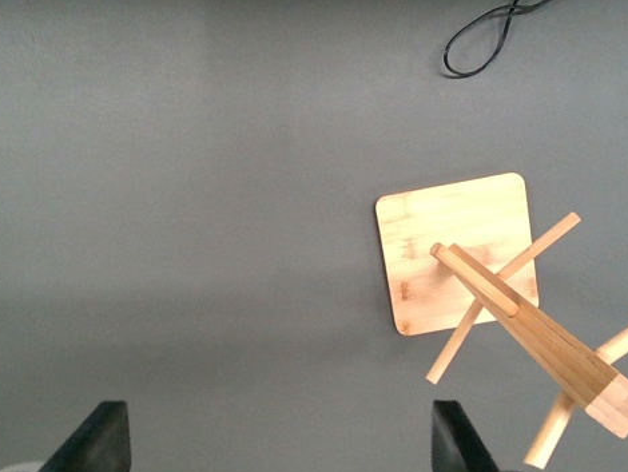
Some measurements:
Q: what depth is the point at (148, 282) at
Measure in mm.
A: 592 mm
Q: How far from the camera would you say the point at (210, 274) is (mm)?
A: 588 mm
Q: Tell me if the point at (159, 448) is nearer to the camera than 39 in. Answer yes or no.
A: yes
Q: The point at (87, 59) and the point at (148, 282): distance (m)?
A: 0.254 m
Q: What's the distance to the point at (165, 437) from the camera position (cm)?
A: 62.4 cm
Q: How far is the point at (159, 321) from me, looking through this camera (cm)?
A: 59.9 cm
